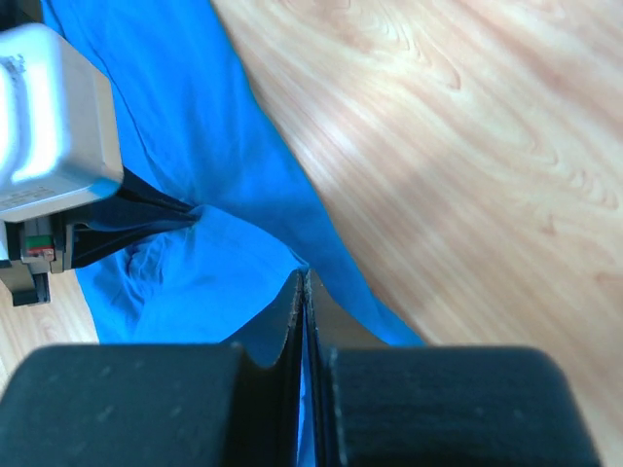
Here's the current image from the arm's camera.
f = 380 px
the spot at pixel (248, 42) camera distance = 262 mm
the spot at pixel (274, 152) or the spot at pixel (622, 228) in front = The spot at pixel (622, 228)
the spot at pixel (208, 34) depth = 270 mm
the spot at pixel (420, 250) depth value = 206 mm
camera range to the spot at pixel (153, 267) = 269 mm
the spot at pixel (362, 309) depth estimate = 211 mm
